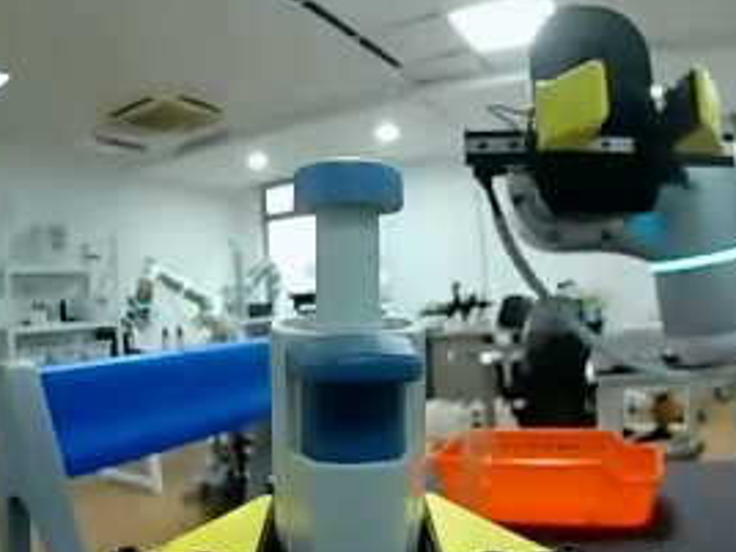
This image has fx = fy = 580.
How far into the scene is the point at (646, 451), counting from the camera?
~2.3 ft

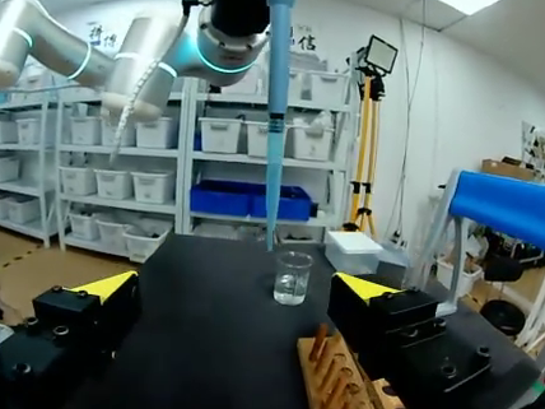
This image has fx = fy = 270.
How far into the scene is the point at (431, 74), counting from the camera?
~7.7 ft

